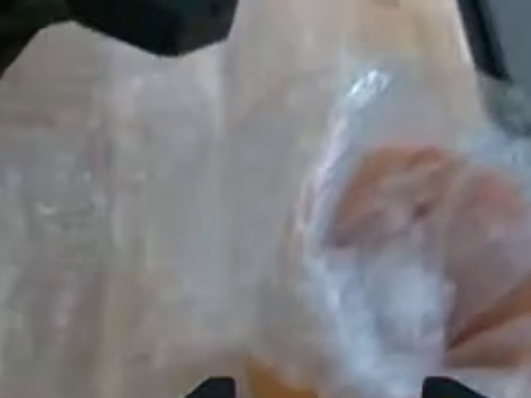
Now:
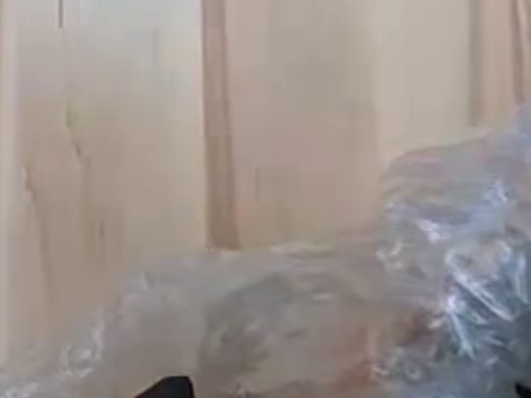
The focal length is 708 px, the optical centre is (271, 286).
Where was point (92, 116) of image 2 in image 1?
[159, 228]
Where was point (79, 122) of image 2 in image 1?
[152, 231]
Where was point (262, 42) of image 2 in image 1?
[241, 196]
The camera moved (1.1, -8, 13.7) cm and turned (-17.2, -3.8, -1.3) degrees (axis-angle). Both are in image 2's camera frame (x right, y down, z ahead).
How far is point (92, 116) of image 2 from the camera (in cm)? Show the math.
Match in image 1: (159, 228)
Lens distortion: small
Corrected for the turn = (159, 228) rotated by (17.2, 3.8, 1.3) degrees = (205, 1)
Parallax in y = 1 - 116 = -115 px
Pixels from centre = 1 - 286 = -285 px
Depth = (focal length × move down - pixels from centre × move ahead) / parallax = (708 × (-8) - (-285) × 13.7) / (-115) = (-5664 - (-3904.5)) / (-115) = -1759.5 / (-115) = 15.3 cm
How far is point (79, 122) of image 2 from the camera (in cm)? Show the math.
Match in image 1: (152, 231)
Lens distortion: small
Corrected for the turn = (152, 231) rotated by (17.2, 3.8, 1.3) degrees = (197, 4)
Parallax in x = 197 - 79 = 118 px
Pixels from centre = 197 - 271 = -74 px
Depth = (focal length × move right - pixels from centre × move ahead) / parallax = (708 × 1.1 - (-74) × 13.7) / 118 = (778.8 - (-1013.8)) / 118 = 1792.6 / 118 = 15.2 cm
